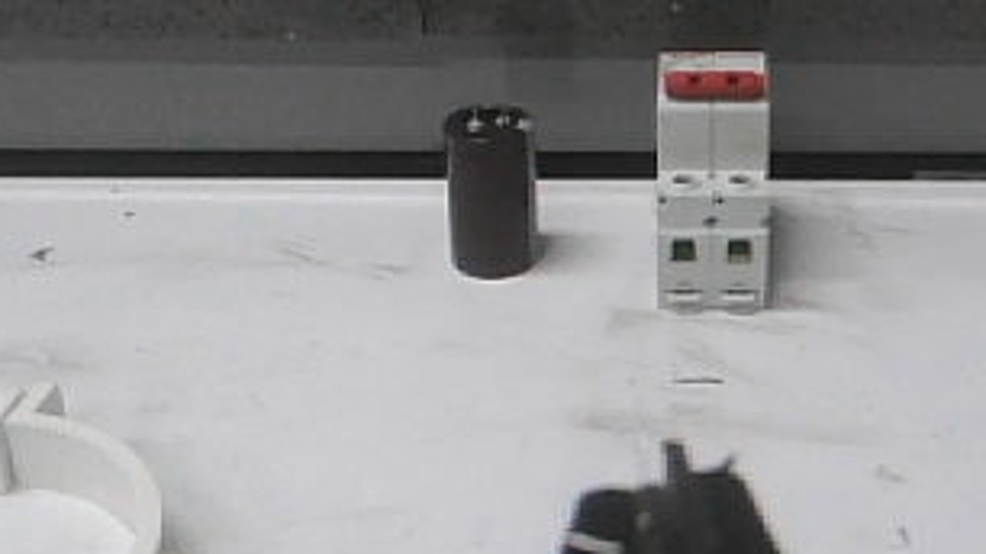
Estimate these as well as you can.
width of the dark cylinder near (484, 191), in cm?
Just about 2.8 centimetres.
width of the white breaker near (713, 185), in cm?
Just about 3.4 centimetres.
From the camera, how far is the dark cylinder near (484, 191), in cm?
Depth: 51.1 centimetres.
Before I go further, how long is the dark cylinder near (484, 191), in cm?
It's 5.7 centimetres long.
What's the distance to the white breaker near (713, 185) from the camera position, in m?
Looks like 0.489 metres.
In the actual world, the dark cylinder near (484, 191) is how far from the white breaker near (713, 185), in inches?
Roughly 3.0 inches in a straight line.
